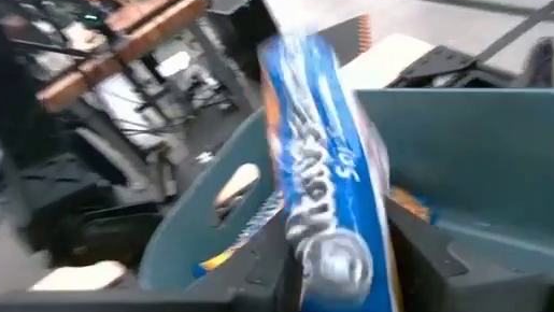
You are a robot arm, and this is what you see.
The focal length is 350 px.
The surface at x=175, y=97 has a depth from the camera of 8.3 feet.
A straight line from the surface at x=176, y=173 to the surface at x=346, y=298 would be 1.4 feet long.
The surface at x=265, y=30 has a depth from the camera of 7.7 feet.
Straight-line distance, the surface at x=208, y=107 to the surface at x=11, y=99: 6.6 feet.
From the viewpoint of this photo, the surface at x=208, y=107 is 7.3 feet away.
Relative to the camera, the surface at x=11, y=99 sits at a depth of 0.8 feet.
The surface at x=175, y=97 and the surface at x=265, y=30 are 2.6 feet apart.
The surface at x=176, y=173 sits 1.6 feet from the camera.
